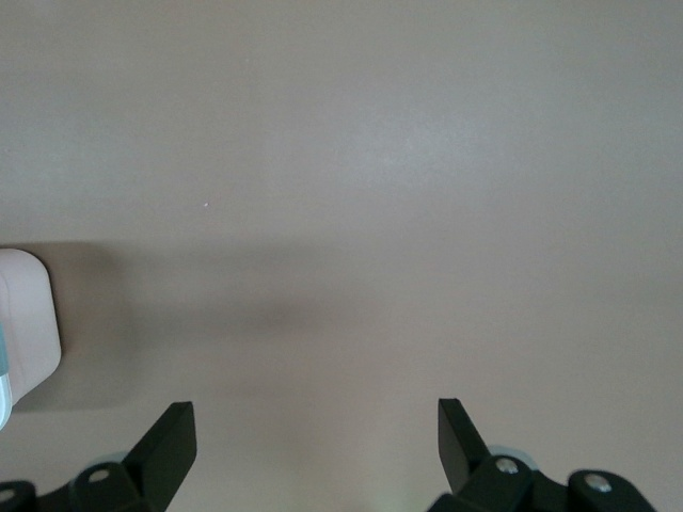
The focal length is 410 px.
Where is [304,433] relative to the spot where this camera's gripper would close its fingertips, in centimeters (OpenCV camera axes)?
(-4.9, 20.7, 46.0)

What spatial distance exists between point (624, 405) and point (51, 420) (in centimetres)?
86.6

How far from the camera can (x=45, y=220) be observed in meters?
0.567

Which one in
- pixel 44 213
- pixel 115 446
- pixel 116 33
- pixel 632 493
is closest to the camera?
pixel 632 493

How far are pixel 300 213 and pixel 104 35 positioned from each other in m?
0.337

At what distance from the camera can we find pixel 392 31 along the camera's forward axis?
0.523m

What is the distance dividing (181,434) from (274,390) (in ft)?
1.625

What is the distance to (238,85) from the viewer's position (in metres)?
0.535

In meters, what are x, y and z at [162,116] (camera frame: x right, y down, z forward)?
(-0.240, -0.186, 0.542)

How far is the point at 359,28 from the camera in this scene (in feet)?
1.712

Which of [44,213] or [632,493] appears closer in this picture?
[632,493]

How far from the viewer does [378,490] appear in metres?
0.643

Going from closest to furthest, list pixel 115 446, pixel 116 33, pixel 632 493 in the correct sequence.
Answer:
1. pixel 632 493
2. pixel 116 33
3. pixel 115 446

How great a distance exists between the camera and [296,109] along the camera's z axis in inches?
21.26

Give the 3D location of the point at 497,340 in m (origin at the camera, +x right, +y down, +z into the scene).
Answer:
(0.223, 0.121, 0.598)

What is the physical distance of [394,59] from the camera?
1.734ft

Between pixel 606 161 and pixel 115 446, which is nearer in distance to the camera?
pixel 606 161

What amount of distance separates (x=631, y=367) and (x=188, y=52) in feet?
2.496

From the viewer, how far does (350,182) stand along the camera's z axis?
55.7cm

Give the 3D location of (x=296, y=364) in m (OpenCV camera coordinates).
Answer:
(-0.070, 0.156, 0.604)

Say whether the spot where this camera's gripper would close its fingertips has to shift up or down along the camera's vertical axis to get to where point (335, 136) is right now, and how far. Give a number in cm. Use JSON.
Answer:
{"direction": "up", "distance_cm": 22.1}

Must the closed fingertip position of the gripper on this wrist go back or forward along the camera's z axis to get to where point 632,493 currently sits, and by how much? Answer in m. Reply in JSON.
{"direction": "back", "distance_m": 0.072}

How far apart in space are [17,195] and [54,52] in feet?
0.647

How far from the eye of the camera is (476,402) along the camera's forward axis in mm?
615

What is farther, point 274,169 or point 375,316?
point 375,316

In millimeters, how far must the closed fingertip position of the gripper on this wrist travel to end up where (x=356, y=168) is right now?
430

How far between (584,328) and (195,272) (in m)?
0.562
